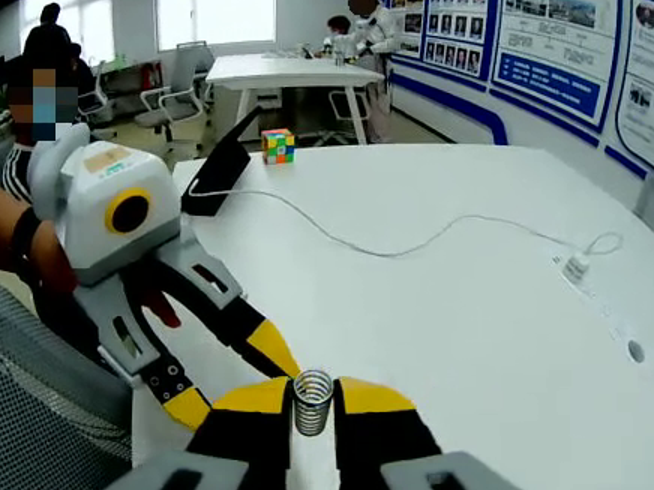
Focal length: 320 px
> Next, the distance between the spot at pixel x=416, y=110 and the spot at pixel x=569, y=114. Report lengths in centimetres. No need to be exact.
Estimated: 217 cm.
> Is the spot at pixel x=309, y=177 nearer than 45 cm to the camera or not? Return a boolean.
False
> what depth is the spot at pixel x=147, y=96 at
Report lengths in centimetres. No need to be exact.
231 cm or so.
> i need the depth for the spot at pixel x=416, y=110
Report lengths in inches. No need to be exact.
The camera is 140 in from the spot at pixel x=416, y=110.
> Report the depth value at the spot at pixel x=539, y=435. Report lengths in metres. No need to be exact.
That's 0.21 m.
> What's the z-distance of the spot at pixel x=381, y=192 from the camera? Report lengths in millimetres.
Around 546 mm.
